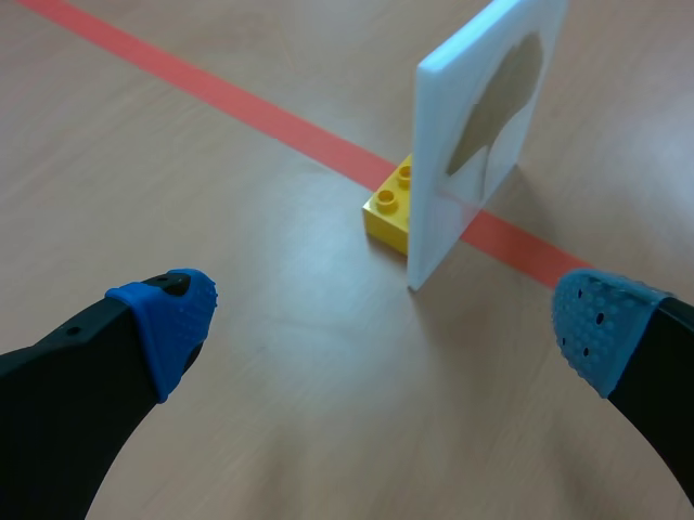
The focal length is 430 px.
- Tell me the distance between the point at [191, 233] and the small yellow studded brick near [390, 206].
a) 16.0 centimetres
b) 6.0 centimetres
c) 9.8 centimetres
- c) 9.8 centimetres
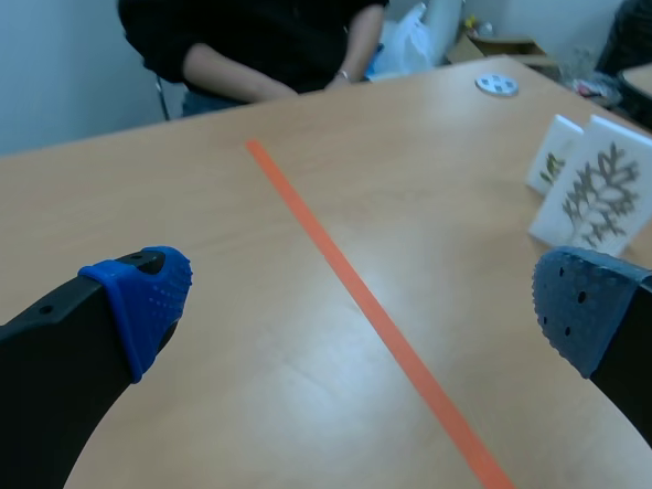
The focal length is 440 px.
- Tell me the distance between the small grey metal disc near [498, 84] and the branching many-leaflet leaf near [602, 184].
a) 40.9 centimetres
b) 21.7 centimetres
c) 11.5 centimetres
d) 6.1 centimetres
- a) 40.9 centimetres
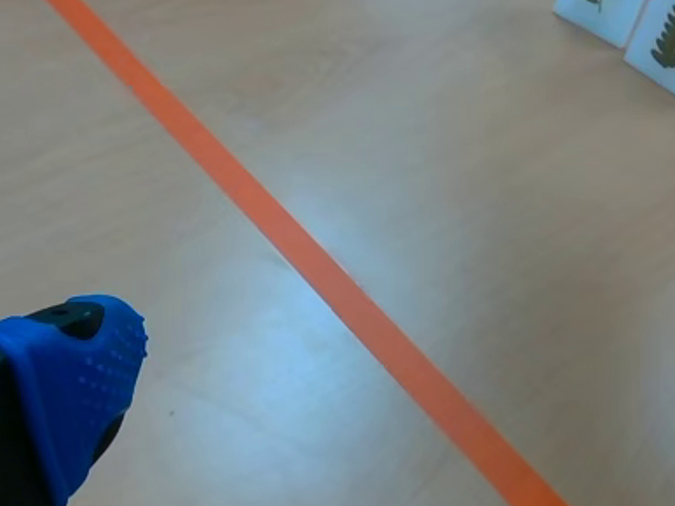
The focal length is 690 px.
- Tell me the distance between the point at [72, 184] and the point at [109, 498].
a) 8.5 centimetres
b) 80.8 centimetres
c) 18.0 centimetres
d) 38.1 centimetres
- c) 18.0 centimetres
